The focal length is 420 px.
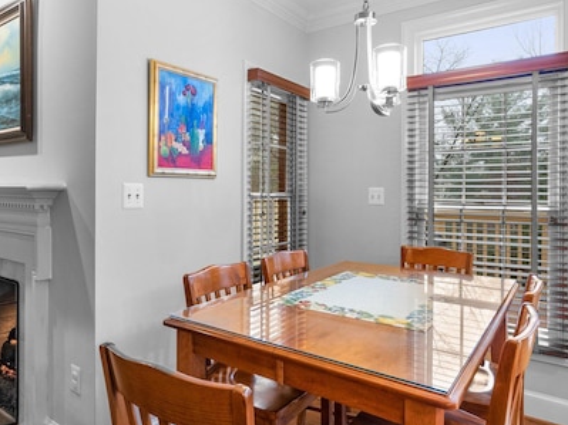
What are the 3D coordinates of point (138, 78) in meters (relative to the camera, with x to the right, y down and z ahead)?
(-0.70, -0.64, 1.97)

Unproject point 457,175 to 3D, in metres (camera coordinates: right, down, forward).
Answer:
(1.10, -0.24, 2.74)

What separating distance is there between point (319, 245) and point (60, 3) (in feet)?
7.60

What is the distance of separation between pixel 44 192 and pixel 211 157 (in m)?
0.90

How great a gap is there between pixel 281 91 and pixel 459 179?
4.43ft

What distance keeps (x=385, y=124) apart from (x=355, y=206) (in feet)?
2.07

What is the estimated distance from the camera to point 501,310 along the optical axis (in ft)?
5.29

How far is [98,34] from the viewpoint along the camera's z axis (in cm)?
178

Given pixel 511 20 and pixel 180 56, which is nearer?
pixel 180 56

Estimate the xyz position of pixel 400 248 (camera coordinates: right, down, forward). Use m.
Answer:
(0.74, 0.23, 2.73)

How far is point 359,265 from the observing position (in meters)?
2.42

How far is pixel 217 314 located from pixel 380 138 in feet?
6.50

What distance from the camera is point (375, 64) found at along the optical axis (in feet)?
5.35

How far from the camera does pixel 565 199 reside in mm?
2434

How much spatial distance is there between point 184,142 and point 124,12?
68cm

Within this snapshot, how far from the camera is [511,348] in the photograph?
1.00 m

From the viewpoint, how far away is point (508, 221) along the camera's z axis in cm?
259

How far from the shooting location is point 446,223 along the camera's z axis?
2798mm

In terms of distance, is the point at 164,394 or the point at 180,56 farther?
the point at 180,56

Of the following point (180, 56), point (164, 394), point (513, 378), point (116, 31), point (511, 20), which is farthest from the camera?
point (511, 20)

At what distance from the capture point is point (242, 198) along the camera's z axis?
2693 millimetres

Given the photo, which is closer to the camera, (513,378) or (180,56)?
(513,378)

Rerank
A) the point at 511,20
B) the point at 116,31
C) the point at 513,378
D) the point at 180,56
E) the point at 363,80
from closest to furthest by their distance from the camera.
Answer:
the point at 513,378
the point at 116,31
the point at 180,56
the point at 511,20
the point at 363,80
